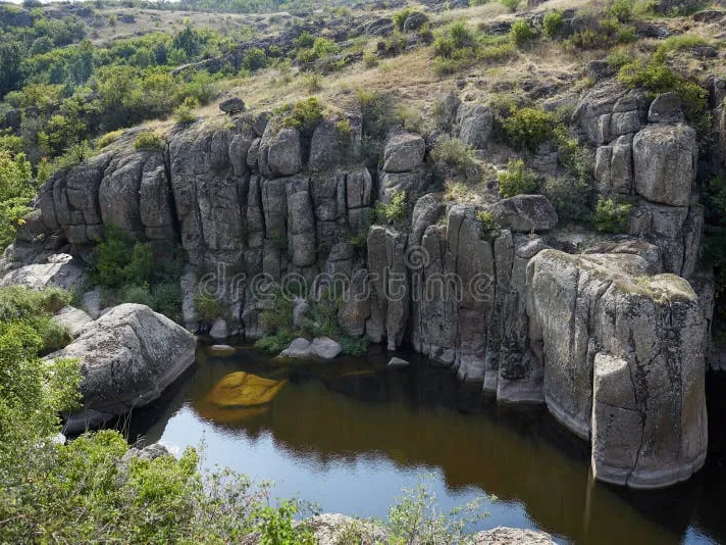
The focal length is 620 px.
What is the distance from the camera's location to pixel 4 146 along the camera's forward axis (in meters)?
44.3

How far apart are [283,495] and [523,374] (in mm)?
10323

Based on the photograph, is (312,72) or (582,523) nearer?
(582,523)

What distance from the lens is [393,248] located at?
28230mm

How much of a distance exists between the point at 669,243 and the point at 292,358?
55.5 feet

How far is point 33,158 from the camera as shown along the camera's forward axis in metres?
44.7

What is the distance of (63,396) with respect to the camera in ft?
54.7

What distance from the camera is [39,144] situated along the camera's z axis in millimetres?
44302

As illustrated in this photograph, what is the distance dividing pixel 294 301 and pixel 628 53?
21382 mm

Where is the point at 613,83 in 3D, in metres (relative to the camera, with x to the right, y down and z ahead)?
(11.86, -8.97, 29.44)

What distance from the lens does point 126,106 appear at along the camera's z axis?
43569 mm

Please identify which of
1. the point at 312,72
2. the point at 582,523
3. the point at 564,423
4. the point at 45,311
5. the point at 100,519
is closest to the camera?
the point at 100,519

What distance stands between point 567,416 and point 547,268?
534 centimetres

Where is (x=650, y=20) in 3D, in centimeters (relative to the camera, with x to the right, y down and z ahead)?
(1588, -1391, 3439)

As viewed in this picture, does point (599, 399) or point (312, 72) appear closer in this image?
point (599, 399)

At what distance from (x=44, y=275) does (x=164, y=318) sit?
9364 mm

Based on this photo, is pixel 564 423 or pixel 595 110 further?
pixel 595 110

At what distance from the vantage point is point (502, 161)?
2949cm

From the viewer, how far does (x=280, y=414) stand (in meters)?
24.9

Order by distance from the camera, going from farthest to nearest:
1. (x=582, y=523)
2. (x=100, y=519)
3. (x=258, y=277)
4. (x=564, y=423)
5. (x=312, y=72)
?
(x=312, y=72), (x=258, y=277), (x=564, y=423), (x=582, y=523), (x=100, y=519)

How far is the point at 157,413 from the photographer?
25206 millimetres

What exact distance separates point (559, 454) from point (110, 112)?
38056 mm

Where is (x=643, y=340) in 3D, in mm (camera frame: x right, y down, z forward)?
(8575, 2070, 18974)
